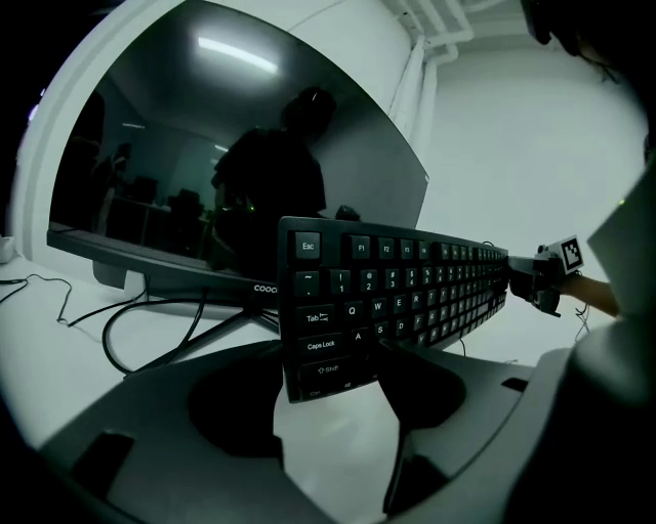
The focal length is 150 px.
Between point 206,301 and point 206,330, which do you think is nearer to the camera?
point 206,330

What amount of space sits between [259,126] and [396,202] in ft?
0.903

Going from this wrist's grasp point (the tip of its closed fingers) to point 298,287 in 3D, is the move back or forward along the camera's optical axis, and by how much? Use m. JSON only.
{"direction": "back", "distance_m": 0.028}

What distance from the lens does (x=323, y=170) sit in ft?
0.637

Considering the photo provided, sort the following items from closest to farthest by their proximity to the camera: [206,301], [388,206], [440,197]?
[206,301], [388,206], [440,197]

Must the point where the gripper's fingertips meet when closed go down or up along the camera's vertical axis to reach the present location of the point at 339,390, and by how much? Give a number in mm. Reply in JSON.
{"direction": "down", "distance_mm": 29}

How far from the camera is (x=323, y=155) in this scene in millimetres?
187

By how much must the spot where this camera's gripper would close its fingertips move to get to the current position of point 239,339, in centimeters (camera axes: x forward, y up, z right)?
(10.8, -7.1, -15.7)

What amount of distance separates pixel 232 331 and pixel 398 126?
2.605 ft

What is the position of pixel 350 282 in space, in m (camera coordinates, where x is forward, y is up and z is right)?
(0.090, -0.012, 0.012)

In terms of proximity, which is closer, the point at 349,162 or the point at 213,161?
the point at 213,161

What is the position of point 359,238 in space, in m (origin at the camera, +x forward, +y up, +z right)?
(0.089, 0.014, 0.017)

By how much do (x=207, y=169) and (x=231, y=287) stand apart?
0.137 meters

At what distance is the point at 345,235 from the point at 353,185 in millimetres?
178

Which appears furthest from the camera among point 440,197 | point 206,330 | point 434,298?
point 440,197

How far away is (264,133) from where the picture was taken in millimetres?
140

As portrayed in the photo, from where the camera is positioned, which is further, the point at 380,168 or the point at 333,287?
the point at 380,168

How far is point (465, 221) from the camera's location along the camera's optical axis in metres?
0.567

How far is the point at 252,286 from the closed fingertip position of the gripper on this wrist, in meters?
0.132

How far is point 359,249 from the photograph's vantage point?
0.292 ft

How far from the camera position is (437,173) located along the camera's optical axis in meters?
0.666

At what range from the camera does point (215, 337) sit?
0.191 meters

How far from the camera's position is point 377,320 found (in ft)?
0.312

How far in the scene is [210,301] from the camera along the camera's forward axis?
232 millimetres

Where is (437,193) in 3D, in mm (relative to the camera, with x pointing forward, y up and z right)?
(665, 358, 547)

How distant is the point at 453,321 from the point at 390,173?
0.901ft

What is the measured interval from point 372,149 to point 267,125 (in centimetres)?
17.6
